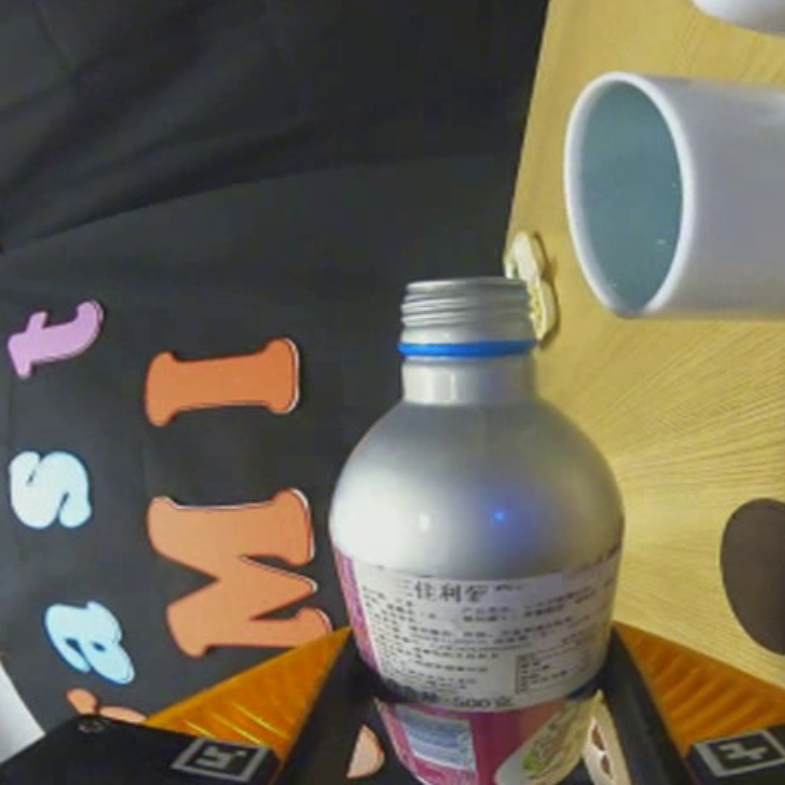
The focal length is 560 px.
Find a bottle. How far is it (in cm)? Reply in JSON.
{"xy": [478, 519], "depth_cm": 9.6}
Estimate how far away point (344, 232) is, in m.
0.76
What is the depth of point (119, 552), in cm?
73.5
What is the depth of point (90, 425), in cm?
72.8
